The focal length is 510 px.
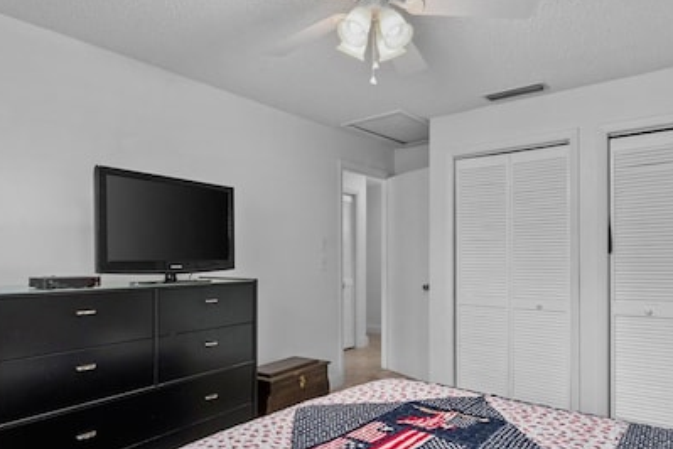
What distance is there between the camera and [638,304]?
3212 millimetres

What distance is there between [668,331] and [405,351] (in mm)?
2542

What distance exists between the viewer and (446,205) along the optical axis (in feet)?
13.9

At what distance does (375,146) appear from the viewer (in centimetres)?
523

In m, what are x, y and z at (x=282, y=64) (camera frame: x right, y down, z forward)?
(-0.32, -0.98, 3.32)

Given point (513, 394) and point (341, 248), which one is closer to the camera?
point (513, 394)

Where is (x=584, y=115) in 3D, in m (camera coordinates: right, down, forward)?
(1.75, -0.76, 3.52)

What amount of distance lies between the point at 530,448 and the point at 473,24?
6.88 ft

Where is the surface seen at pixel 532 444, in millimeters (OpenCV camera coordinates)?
(588, 660, 1426)

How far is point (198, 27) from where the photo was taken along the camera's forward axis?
111 inches

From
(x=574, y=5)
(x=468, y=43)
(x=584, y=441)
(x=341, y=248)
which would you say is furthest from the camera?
(x=341, y=248)

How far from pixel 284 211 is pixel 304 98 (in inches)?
35.2

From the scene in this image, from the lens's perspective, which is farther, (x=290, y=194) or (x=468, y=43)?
(x=290, y=194)

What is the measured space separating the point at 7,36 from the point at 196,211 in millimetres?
1215

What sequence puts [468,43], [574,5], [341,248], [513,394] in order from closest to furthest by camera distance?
[574,5] → [468,43] → [513,394] → [341,248]

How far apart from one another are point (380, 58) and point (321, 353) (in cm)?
285

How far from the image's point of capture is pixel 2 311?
2062mm

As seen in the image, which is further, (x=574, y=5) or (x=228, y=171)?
(x=228, y=171)

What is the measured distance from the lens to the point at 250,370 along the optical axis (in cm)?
310

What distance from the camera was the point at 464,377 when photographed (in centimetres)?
406

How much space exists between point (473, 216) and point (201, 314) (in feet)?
7.59

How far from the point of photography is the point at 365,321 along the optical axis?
283 inches

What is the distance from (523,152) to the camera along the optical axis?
3853mm
